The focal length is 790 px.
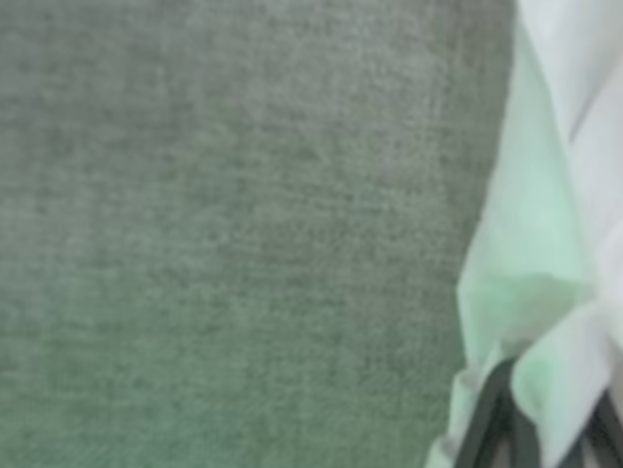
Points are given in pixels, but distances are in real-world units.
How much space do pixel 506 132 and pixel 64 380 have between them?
61 millimetres

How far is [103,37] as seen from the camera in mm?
103

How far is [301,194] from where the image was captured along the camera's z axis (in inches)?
4.01

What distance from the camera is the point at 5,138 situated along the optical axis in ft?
0.340

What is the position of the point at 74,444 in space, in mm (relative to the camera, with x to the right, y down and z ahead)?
(-28, 26, 106)

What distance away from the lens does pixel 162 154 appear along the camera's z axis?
0.103m

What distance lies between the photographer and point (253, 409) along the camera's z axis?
0.104 metres

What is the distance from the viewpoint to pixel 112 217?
0.339 feet

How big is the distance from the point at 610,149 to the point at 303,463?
5.7cm

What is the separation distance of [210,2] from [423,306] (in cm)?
4.5

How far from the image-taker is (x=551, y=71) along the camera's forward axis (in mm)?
98

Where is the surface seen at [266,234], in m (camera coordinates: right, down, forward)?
(-0.005, 0.000, 0.102)

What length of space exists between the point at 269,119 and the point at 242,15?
1.3 cm

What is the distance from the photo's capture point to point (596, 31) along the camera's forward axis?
0.100 metres

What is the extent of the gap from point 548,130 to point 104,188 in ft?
0.176

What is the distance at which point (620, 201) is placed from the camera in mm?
99

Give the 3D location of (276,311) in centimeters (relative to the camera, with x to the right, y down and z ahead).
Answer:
(-0.4, 1.0, 10.3)
